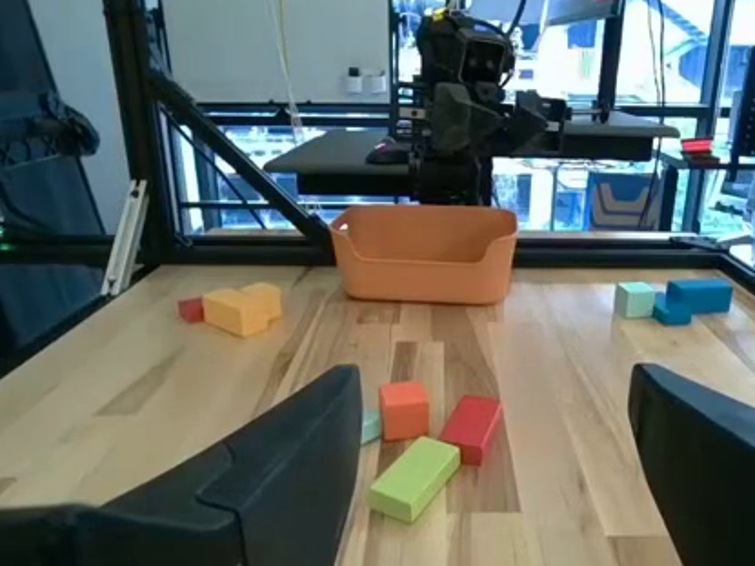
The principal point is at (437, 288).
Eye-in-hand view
How far and in which direction is the red bar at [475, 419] from the gripper's fingertips? Give it as x, y, z in cm using camera axes x right, y down, z forward. -> [0.8, 7.2, 29.7]
